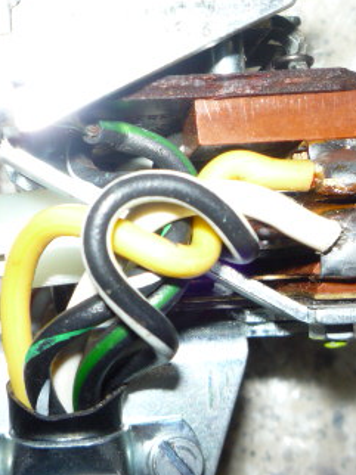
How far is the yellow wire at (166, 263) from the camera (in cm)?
8.4
